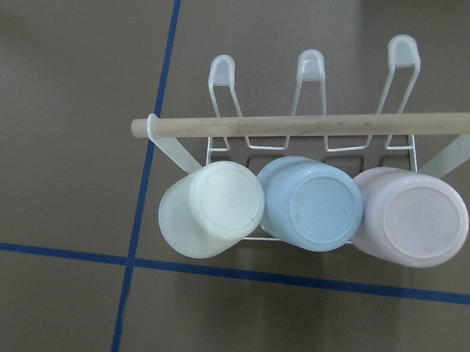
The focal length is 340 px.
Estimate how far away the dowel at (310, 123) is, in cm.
21.5
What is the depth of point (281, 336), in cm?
35.1
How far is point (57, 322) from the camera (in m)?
0.397
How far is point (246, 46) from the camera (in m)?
0.445
